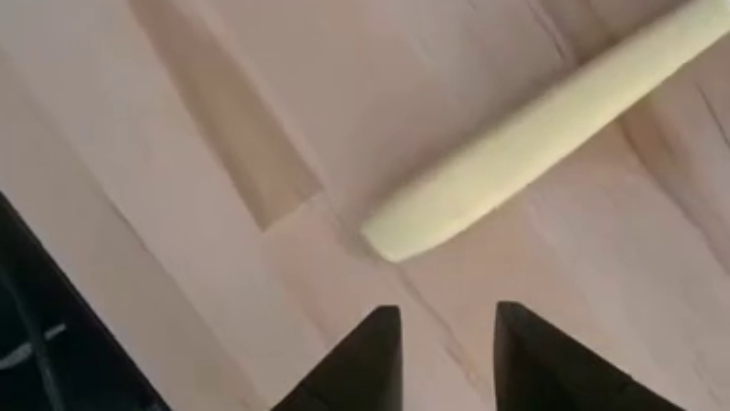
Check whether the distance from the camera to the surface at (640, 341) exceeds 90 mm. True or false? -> true
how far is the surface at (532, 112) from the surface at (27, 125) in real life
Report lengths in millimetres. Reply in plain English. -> Around 192 mm.
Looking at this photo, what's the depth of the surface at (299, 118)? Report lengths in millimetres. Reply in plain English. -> The camera is 191 mm from the surface at (299, 118).
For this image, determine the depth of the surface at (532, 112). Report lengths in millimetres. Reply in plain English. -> Close to 160 mm.
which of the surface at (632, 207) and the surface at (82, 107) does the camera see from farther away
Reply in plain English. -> The surface at (82, 107) is the more distant one.
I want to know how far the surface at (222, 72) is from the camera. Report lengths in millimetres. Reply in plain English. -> It's about 197 mm away.
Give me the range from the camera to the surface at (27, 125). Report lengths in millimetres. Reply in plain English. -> Depth: 241 mm.
